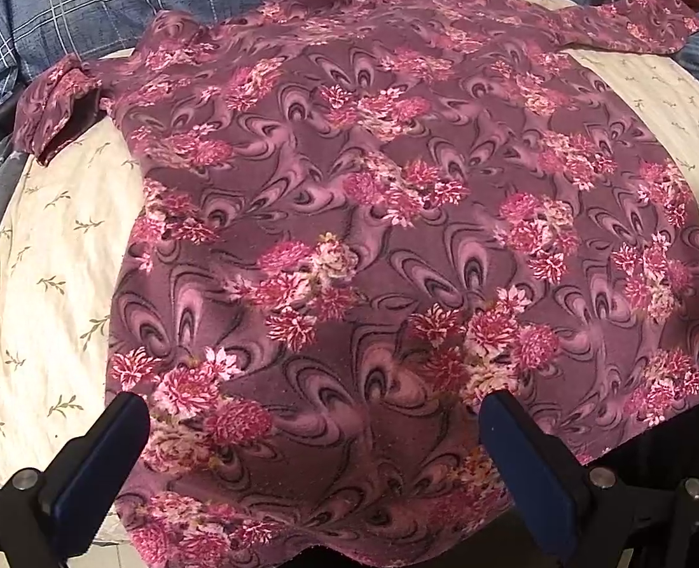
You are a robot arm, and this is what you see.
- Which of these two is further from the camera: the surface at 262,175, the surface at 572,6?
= surface at 572,6
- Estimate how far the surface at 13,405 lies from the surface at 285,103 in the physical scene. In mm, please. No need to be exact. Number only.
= 279
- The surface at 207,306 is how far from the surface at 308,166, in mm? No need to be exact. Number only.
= 107
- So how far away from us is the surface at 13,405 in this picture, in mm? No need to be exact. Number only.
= 170
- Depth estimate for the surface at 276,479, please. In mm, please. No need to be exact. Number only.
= 144
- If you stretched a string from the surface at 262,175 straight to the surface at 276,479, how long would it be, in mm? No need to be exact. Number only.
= 172
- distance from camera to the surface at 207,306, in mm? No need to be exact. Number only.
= 173
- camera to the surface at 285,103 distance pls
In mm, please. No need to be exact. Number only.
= 255
